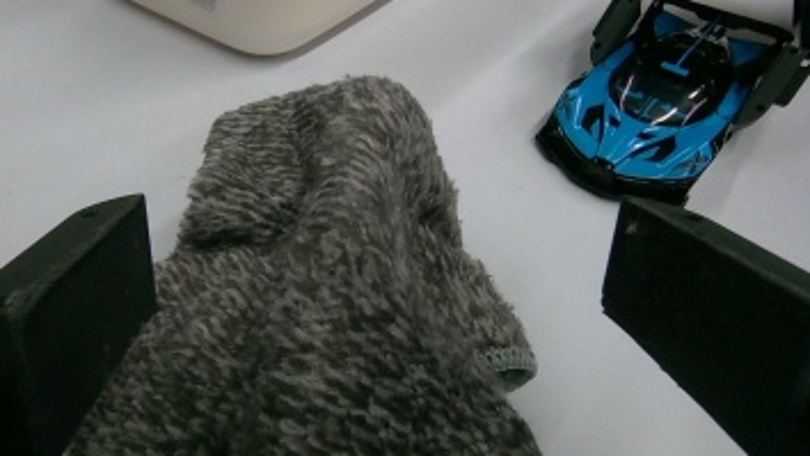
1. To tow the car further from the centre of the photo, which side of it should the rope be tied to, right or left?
Right
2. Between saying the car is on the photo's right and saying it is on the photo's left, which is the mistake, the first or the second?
The second
